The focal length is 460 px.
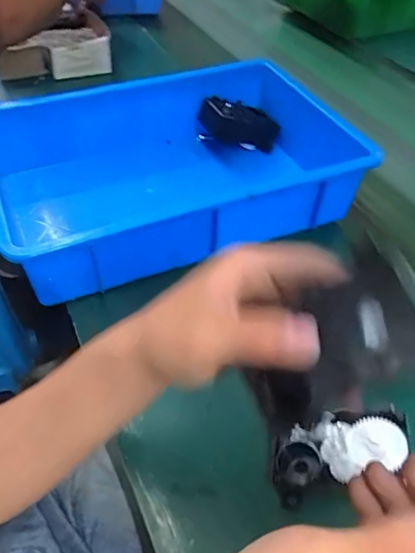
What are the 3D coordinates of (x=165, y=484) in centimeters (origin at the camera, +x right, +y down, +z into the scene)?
(-3.4, 17.0, 36.2)

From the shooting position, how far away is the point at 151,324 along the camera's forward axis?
0.28 metres

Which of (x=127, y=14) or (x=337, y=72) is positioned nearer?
(x=337, y=72)

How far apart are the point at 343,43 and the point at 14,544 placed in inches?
45.43

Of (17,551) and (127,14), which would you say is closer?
(17,551)

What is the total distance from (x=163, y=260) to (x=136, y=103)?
0.861 feet

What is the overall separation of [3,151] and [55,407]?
1.261 feet

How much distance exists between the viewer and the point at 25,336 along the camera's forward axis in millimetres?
1096

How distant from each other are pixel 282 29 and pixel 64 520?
1095mm

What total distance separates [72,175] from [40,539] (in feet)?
1.42

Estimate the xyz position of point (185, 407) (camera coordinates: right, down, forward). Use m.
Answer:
(-0.020, 0.118, 0.404)

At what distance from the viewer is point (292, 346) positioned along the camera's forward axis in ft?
0.76

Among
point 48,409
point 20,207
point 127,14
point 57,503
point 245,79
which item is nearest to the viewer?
point 48,409

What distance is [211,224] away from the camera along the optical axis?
1.523 feet

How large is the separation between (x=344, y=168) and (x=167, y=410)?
0.31 metres

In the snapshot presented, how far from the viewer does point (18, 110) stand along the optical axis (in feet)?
1.89

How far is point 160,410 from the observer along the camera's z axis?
0.39m

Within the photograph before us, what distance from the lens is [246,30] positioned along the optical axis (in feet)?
3.65

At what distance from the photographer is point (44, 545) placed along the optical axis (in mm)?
386

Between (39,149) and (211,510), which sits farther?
(39,149)

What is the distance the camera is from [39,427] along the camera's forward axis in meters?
0.34

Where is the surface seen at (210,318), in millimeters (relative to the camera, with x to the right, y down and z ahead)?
(1, 23, 255)

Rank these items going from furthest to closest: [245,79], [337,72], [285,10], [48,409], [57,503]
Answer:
[285,10], [337,72], [245,79], [57,503], [48,409]
